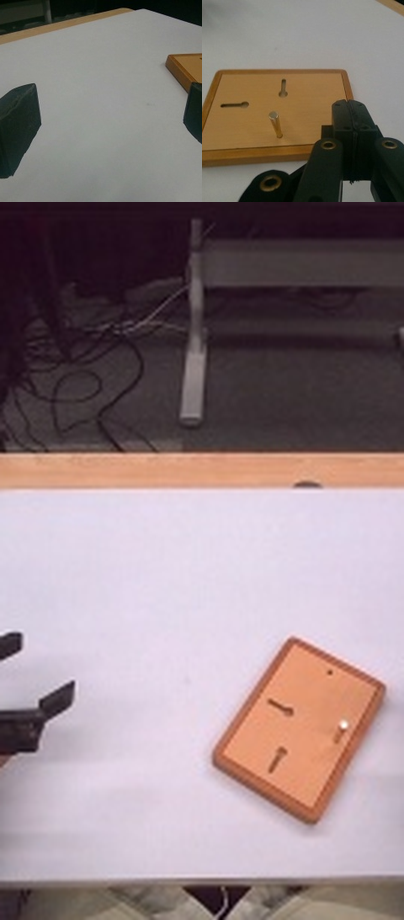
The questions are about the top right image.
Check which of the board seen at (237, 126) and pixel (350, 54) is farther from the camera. Pixel (350, 54) is the farther one.
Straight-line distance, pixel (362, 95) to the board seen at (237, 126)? Around 16.4 cm, point to point.
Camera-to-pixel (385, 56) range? It's 30.8 cm away.
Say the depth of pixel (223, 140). Around 19.4 cm.
